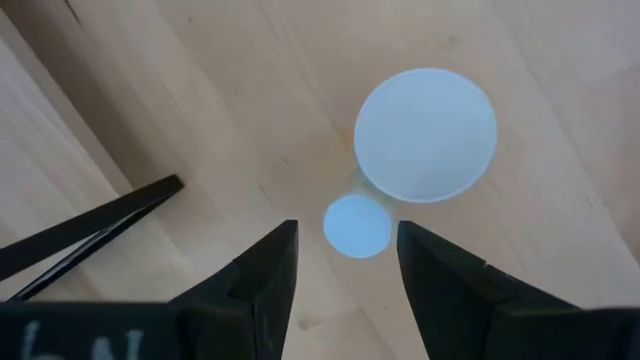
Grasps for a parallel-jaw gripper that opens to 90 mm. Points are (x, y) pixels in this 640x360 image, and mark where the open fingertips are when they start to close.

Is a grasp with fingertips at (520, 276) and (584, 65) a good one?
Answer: No

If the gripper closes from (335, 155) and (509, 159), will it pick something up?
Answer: Yes

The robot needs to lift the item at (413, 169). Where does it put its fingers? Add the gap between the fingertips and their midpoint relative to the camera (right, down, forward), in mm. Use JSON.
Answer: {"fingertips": [[345, 161], [503, 90]], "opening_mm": 68, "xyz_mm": [41, -20, 135]}

